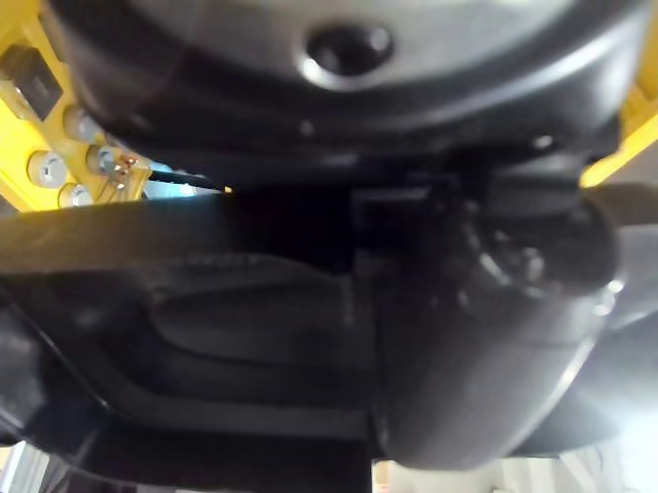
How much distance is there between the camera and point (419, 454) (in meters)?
0.086

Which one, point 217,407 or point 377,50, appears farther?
point 217,407

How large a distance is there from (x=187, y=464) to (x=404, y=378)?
0.292ft

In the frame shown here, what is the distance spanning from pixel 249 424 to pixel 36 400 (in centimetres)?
7.1

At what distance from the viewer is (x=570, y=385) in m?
0.084

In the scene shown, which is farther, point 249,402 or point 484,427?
point 249,402

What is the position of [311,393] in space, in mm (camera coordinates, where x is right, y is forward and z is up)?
(-10, 97, -40)

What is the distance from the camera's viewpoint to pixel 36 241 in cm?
8.1

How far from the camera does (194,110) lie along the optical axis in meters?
0.044

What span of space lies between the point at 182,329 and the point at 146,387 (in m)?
0.038

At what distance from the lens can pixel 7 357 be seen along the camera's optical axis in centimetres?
9.3

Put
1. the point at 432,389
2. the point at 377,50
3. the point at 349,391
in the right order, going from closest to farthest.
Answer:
the point at 377,50, the point at 432,389, the point at 349,391

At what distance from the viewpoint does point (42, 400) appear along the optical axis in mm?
103

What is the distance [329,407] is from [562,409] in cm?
6.9

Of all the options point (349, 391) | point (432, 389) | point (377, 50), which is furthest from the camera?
point (349, 391)

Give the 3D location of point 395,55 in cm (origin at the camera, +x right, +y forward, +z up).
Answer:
(0.7, 4.1, 2.8)

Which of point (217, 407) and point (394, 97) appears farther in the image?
point (217, 407)

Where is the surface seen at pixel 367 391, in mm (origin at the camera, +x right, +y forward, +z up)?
(7, 93, -38)

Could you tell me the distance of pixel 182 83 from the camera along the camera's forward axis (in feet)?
0.140

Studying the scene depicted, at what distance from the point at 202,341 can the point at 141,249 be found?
3.2cm

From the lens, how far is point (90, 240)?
0.077 m

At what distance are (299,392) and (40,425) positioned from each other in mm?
91

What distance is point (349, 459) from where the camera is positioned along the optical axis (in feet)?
0.348
